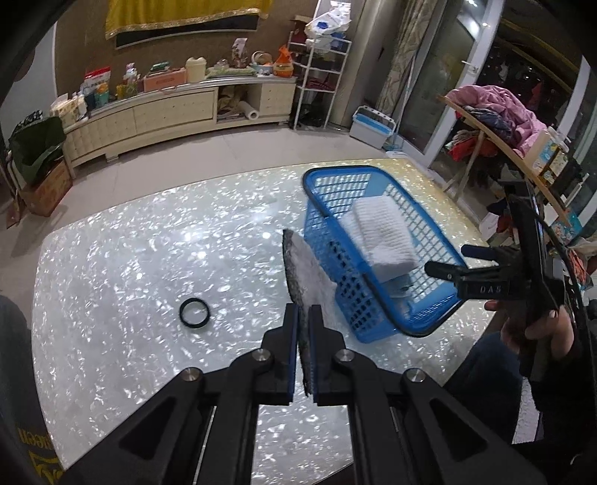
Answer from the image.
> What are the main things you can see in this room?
There is a shiny table with a basket, cloths and a black ring on it, a long low cabinet with items on top, a white shelf rack, a pile of clothes, and a hand holding a second gripper.
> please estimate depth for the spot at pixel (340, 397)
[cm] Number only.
6.1
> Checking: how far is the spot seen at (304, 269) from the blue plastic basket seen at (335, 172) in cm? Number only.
24.0
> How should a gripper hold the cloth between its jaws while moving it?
Keep the jaws closed firmly on the cloth and lift it high enough that its hanging end doesn't snag on anything.
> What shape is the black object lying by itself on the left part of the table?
It is a round ring with an open middle.
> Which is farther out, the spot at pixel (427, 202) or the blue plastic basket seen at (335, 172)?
spot at pixel (427, 202)
